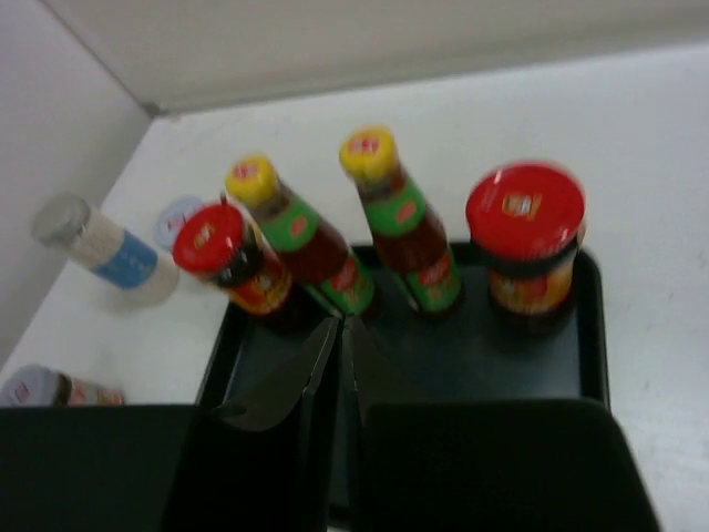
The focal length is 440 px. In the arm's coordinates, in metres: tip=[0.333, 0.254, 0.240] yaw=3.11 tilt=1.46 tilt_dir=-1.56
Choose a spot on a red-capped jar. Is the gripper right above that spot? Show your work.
Red-capped jar: at (525, 210)
Where the gripper would land: (465, 448)
Error right in the image ≈ 0.074 m
Error up in the image ≈ 0.099 m
Image right, in the arm's axes = (cos(yaw), sin(yaw)) = (cos(3.11), sin(3.11)) = (-1.000, 0.032)
Image up, in the arm's axes = (-sin(yaw), cos(yaw)) = (-0.032, -1.000)
Move = error right × image right + error up × image up = 0.074 × (-1.000, 0.032) + 0.099 × (-0.032, -1.000) = (-0.077, -0.097) m
New position = tip + move = (0.333, 0.254) + (-0.077, -0.097) = (0.256, 0.157) m
Length of the move = √((-0.077)² + (-0.097)²) = 0.124 m
Lined up (within 0.02 m)? 0.124 ≥ 0.02, so no
